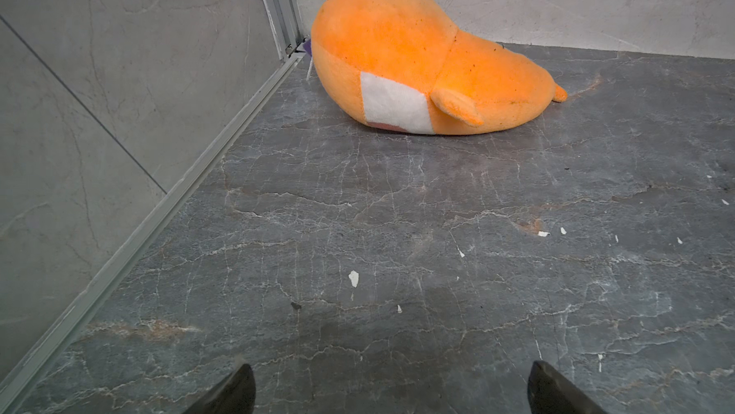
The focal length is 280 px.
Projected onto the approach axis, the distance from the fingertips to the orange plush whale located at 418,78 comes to 15.2cm.
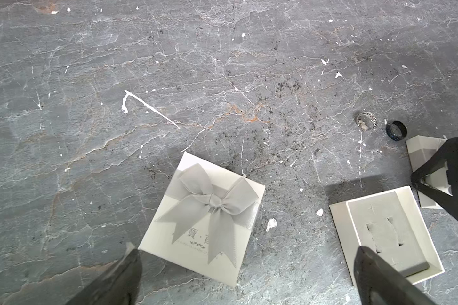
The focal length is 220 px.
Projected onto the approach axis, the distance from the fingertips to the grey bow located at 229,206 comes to 6.6cm.
